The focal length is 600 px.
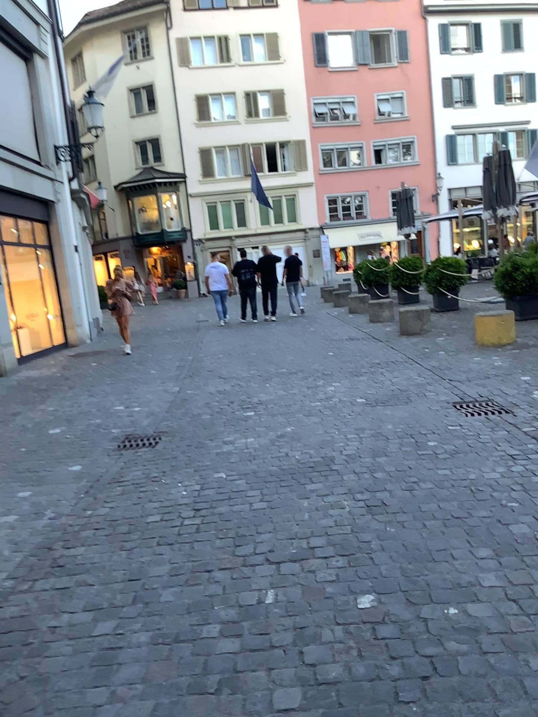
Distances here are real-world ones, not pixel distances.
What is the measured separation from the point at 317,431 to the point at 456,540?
2.11 m

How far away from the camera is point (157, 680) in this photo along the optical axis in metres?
1.97

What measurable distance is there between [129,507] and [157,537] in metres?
0.56

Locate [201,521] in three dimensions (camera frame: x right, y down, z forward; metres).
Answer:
(-0.36, 0.92, 3.22)

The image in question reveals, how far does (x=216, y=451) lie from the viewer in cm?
454

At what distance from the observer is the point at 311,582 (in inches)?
95.9

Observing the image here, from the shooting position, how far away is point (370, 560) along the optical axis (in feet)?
8.42

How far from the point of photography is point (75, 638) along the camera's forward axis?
2264 mm

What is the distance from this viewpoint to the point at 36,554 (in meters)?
3.06

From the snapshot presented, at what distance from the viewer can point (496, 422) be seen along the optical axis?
453 cm

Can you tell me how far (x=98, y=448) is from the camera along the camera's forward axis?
4914mm

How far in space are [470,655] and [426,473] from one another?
1.71 metres

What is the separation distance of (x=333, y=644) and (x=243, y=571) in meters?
0.67

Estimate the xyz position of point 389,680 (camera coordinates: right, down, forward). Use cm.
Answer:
(37, 101, 183)

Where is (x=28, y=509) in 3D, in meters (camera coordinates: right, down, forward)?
(-1.49, 0.99, 3.70)

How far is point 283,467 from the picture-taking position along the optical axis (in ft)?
13.0

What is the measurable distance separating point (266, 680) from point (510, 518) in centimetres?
152
